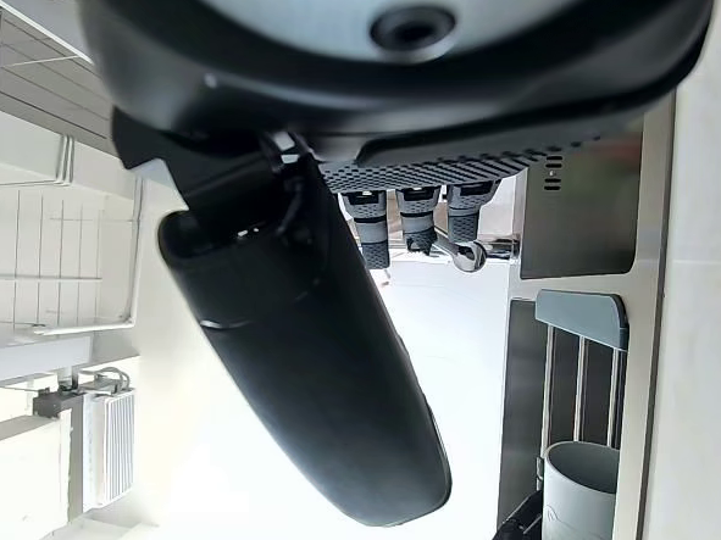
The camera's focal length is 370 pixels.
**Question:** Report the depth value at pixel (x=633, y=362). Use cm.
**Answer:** Close to 20.3 cm.

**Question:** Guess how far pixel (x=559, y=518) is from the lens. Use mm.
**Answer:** Pixel (x=559, y=518) sits about 284 mm away.

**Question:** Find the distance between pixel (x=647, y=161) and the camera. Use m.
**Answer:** It's about 0.203 m away.

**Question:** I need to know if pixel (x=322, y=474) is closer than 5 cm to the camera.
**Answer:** no

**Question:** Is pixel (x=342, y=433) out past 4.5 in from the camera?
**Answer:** no

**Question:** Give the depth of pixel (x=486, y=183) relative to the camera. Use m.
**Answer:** About 0.136 m.

